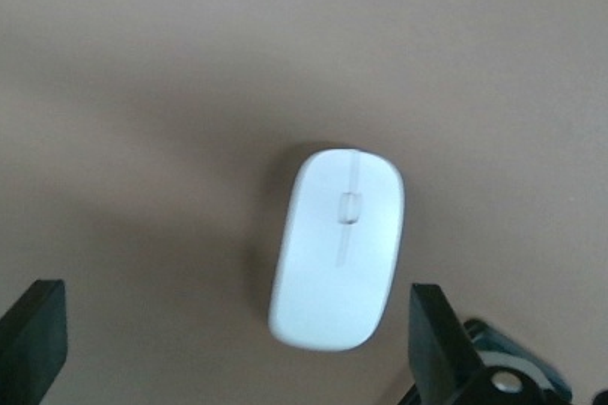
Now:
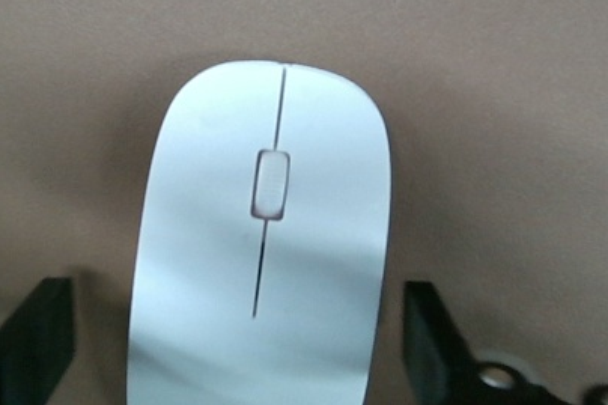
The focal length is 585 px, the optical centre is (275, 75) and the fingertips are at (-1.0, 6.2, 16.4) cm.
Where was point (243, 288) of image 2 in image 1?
[332, 254]
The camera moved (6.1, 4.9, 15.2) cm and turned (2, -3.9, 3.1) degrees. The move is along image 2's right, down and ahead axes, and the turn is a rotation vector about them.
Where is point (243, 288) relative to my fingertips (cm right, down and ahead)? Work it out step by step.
In image 1: (332, 254)
Lens distortion: small
Corrected for the turn = (332, 254) rotated by (-2, 3.9, -3.1) degrees = (384, 274)
Disparity in x = 384 - 243 = 141 px
Pixels from centre = 384 - 275 = 109 px
Depth = (focal length × move right - pixels from centre × move ahead) / disparity = (585 × 6.1 - 109 × 15.2) / 141 = (3568.5 - 1656.8) / 141 = 1911.7 / 141 = 13.6 cm
Right of the camera = (x - centre x) × depth / focal length = (243 - 275) × 13.6 / 585 = -0.7 cm
Down from the camera = (y - centre y) × depth / focal length = (288 - 75) × 13.6 / 585 = 5.0 cm
Offset = (right, down, depth) - fingertips = (-0.7, 5.0, 13.6) - (-1.0, 6.2, 16.4) = (0.3, -1.2, -2.8) cm
Between the fingers? maybe
